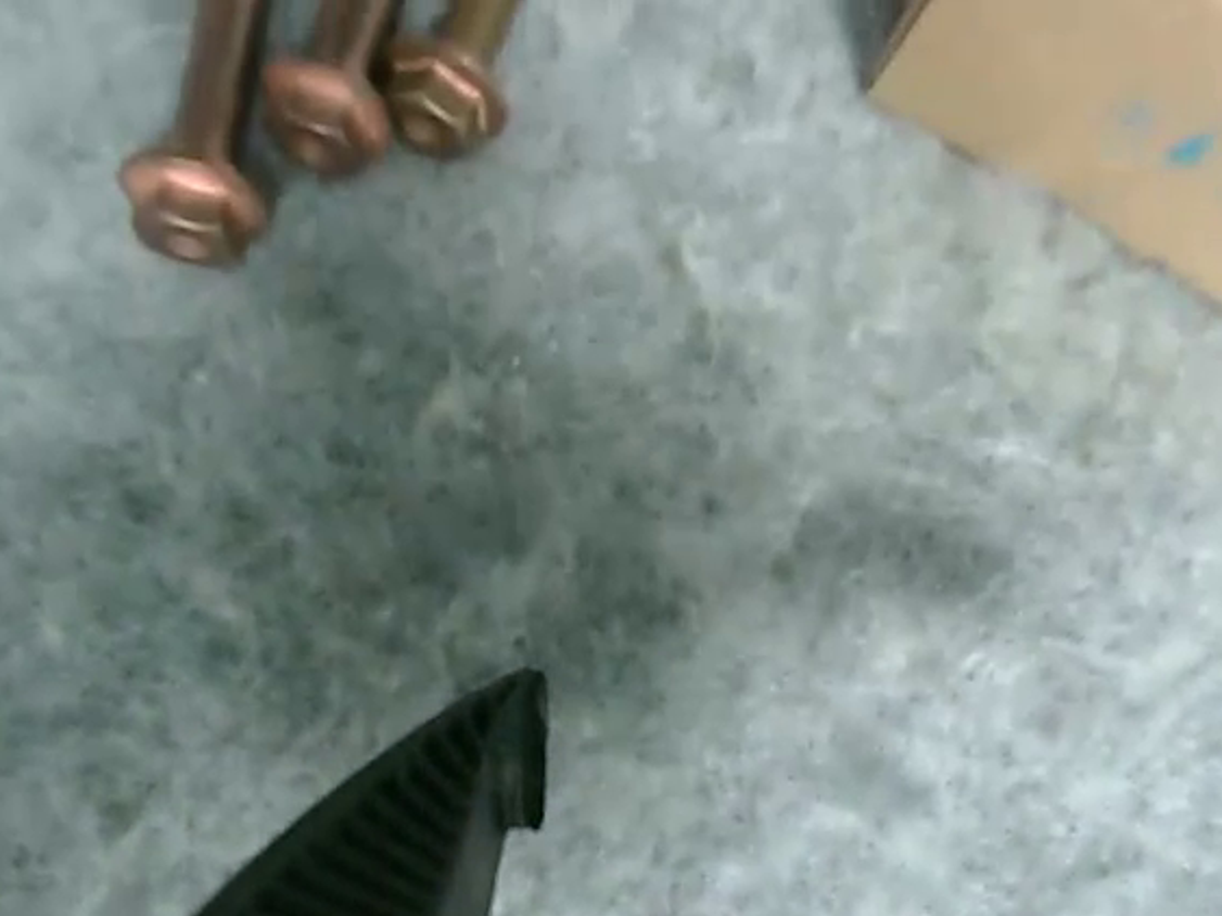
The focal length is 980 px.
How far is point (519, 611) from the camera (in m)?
0.149
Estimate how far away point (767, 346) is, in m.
0.160
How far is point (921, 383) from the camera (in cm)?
16.3
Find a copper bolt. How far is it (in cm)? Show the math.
Pixel: (198, 213)
Edges: (191, 40), (195, 261)
Apparent span = √((195 - 191)² + (261 - 40)²) = 221 px
True span ≈ 3.4 cm
Distance = focal length × true span / apparent span = 980 × 3.4 / 221 = 15.1 cm
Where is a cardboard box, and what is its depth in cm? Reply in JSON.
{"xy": [1140, 105], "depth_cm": 14.2}
